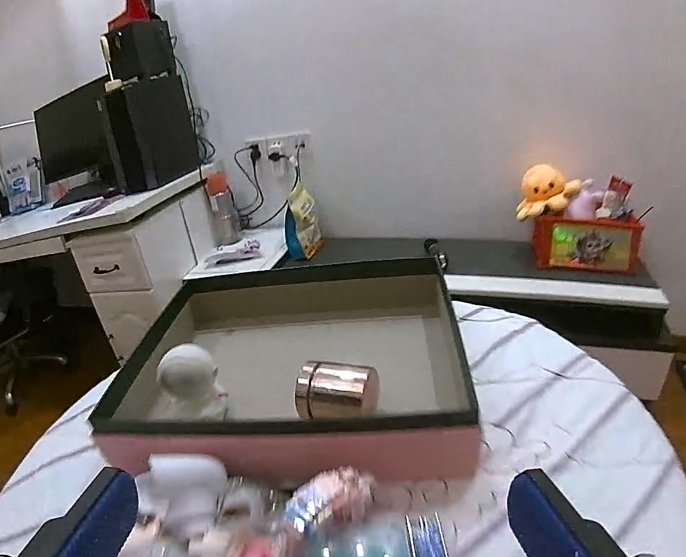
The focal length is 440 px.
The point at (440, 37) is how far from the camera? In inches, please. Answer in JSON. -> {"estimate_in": 47.8}
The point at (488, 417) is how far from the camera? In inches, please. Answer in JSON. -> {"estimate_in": 12.5}
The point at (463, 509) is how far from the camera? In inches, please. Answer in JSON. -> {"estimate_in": 9.7}
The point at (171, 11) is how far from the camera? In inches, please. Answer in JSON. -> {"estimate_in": 53.7}
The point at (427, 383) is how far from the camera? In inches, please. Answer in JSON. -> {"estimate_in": 14.2}
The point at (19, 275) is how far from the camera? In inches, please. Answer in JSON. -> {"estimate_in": 64.4}
